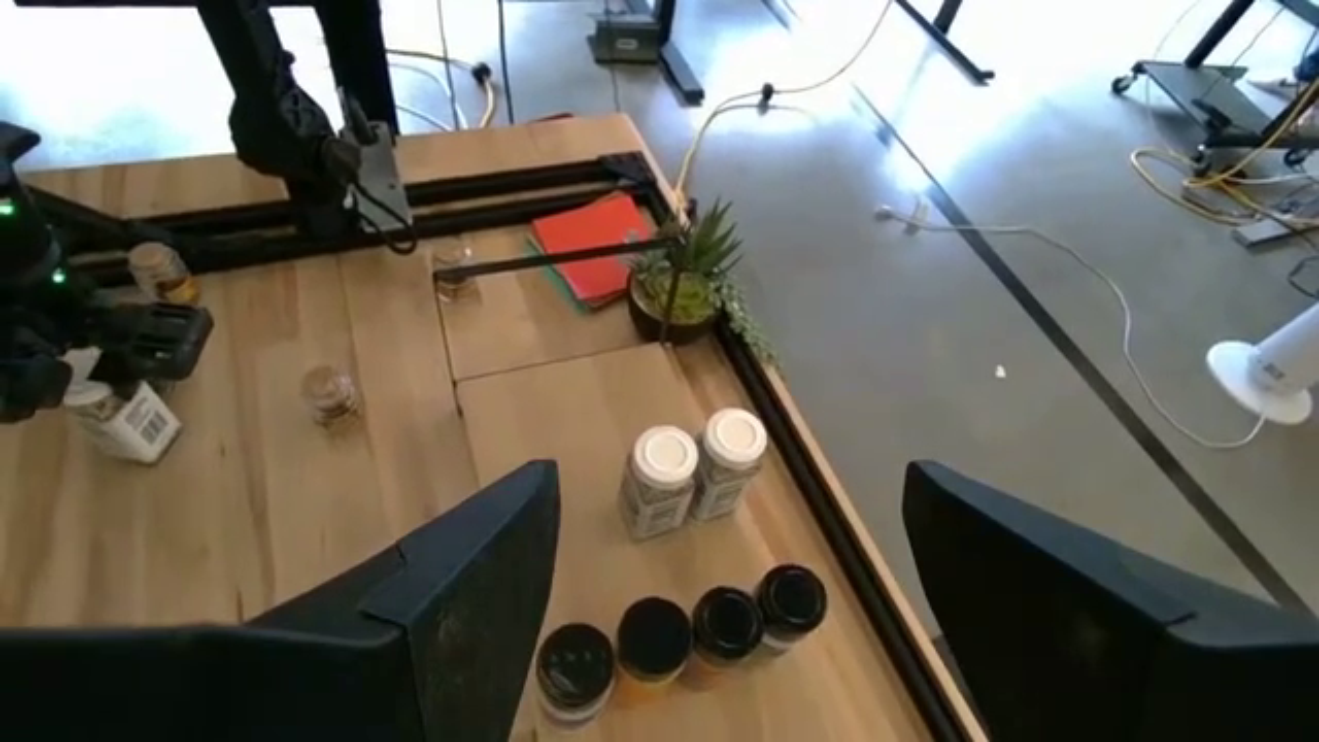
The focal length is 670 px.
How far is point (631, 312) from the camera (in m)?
0.696
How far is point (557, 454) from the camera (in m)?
0.574
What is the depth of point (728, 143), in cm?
235.1
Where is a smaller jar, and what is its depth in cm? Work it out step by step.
Pixel: (790, 590)
Edges: (787, 564), (797, 640)
Span in the image = √((797 − 787)² + (640 − 564)²) = 77 px
True span ≈ 4.6 cm
Depth = focal length × true span ÷ span in the image = 670 × 4.6 ÷ 77 = 40.0 cm
